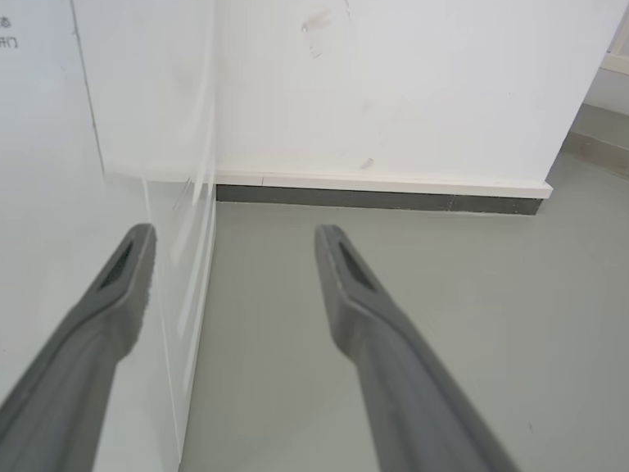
The dark skirting at (378, 197) is at a depth of 0.899 meters.
Looking at the surface at (84, 387) and the surface at (32, 89), what sits nearer the lens is the surface at (84, 387).
The z-distance from the camera to the surface at (517, 306) is 0.748 meters.
From where the picture was taken, the surface at (620, 326) is about 0.749 meters away.
Comparing how far the surface at (625, 24) and the surface at (394, 442) are from the camera, the farther is the surface at (625, 24).
The surface at (38, 378) lies at roughly 0.061 meters from the camera.
